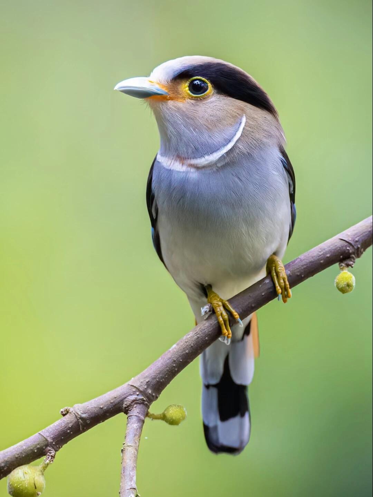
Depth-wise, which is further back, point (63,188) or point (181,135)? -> Point (63,188)
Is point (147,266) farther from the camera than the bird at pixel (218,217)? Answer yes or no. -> Yes
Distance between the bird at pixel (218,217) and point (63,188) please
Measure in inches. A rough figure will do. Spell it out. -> Three inches
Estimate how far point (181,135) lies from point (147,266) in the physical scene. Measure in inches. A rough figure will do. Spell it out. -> Four inches
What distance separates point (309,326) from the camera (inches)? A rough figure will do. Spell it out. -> Sixteen inches
